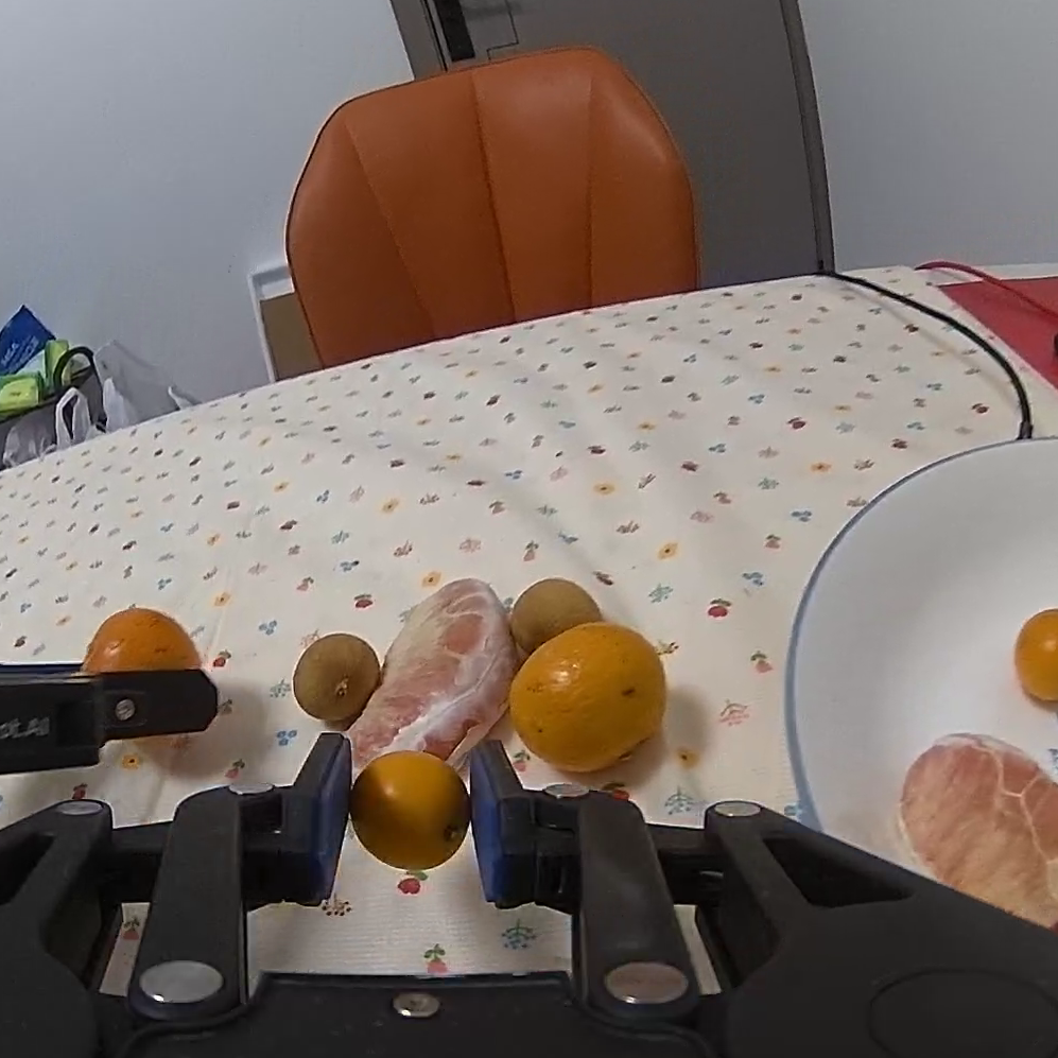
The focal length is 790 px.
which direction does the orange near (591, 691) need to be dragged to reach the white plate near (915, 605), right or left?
right

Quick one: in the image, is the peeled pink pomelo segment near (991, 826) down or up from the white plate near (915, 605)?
down

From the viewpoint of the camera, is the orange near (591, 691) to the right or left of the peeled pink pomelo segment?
left

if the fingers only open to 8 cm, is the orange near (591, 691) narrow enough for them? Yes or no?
yes

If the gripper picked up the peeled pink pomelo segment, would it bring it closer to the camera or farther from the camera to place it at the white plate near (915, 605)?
farther

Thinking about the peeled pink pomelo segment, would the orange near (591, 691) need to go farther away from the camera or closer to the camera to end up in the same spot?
closer

